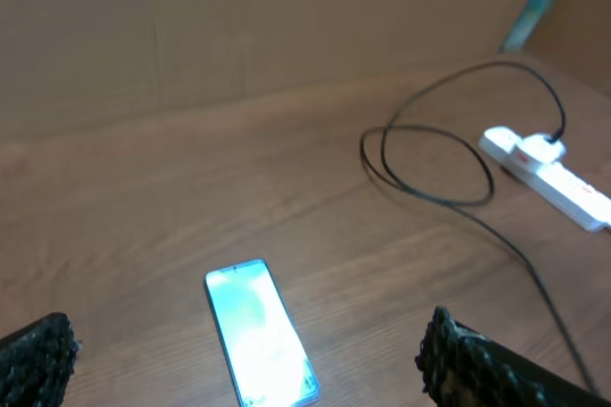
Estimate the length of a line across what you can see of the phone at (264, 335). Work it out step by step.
True size ≈ 7.5 cm
Edge pixels: (224, 348), (293, 326)
Apparent size = √((293 − 224)² + (348 − 326)²) = 72 px
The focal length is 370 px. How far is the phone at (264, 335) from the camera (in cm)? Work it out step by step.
Distance from the camera = focal length × true size ÷ apparent size = 370 × 7.5 ÷ 72 = 38.5 cm
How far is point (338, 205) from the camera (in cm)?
51.8
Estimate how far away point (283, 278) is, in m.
0.435
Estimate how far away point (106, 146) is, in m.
0.567
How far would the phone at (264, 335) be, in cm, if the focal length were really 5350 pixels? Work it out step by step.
Distance from the camera = focal length × true size ÷ apparent size = 5350 × 7.5 ÷ 72 = 557.3 cm
